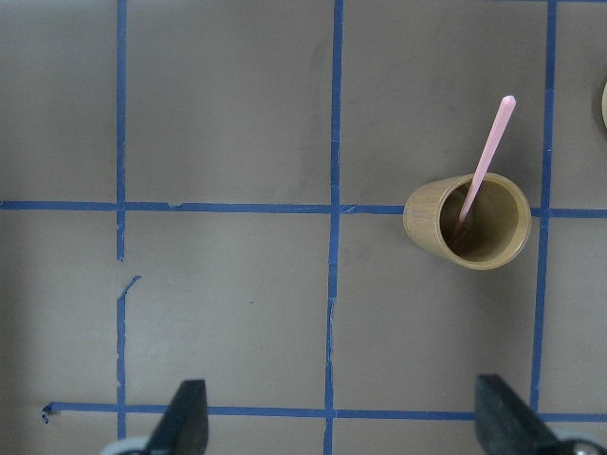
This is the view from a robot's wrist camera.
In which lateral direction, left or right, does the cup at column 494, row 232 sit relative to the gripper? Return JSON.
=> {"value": "right"}
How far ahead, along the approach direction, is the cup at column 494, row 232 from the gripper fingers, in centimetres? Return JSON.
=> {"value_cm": 27.1}
